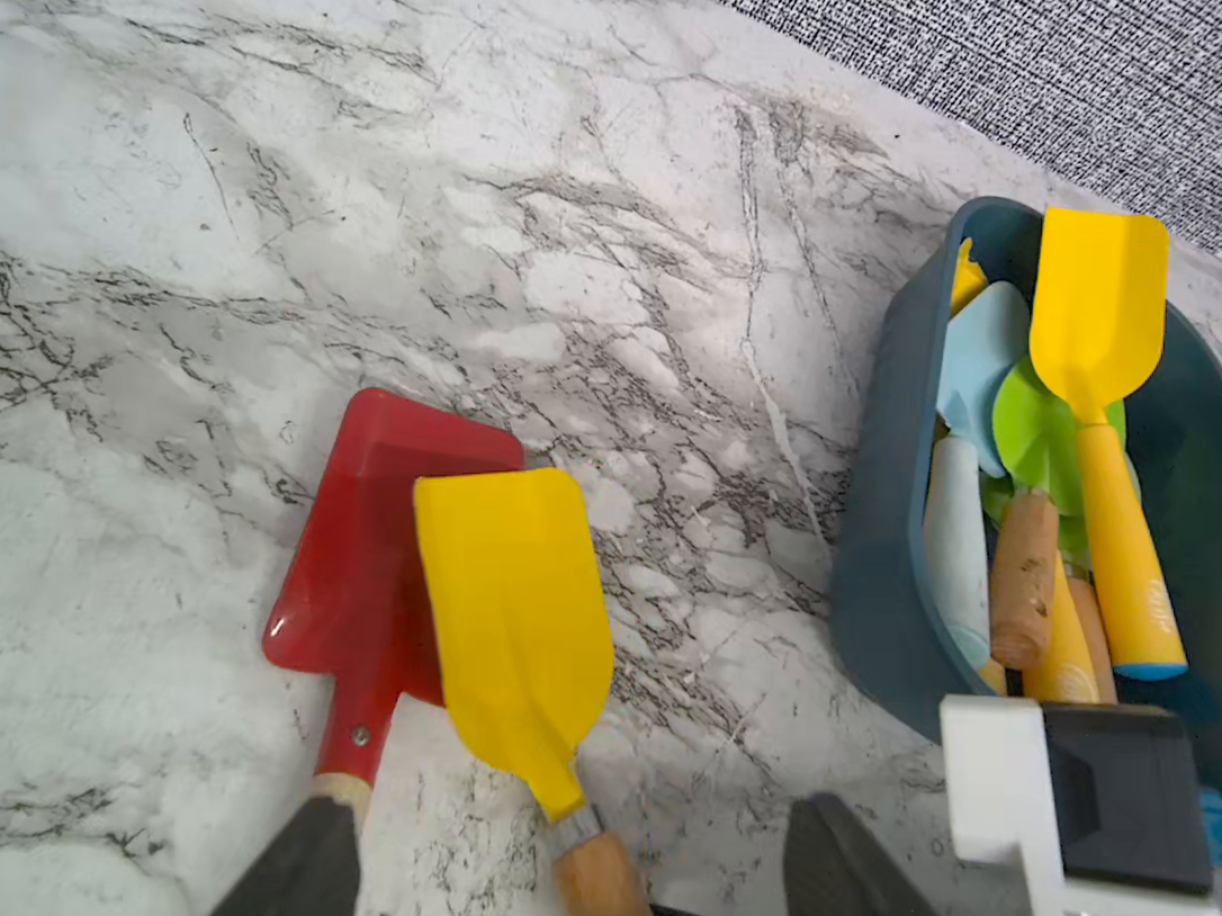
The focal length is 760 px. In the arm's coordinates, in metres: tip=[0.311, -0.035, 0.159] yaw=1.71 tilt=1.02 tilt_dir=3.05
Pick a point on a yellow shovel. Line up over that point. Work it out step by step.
Yellow shovel: at (502, 527)
Going straight down, the gripper lands at: (380, 842)
Error right in the picture ≈ 0.021 m
Error up in the picture ≈ 0.076 m
Picture right, in the arm's axes = (cos(yaw), sin(yaw)) = (cos(1.71), sin(1.71)) = (-0.139, 0.990)
Picture up, in the arm's axes = (-sin(yaw), cos(yaw)) = (-0.990, -0.139)
Move = error right × picture right + error up × picture up = 0.021 × (-0.139, 0.990) + 0.076 × (-0.990, -0.139) = (-0.078, 0.010) m
Goal = tip + move = (0.311, -0.035) + (-0.078, 0.010) = (0.233, -0.025) m
Length of the move = √((-0.078)² + 0.010²) = 0.079 m
Lined up already (within 0.02 m)? 0.079 ≥ 0.02, so no
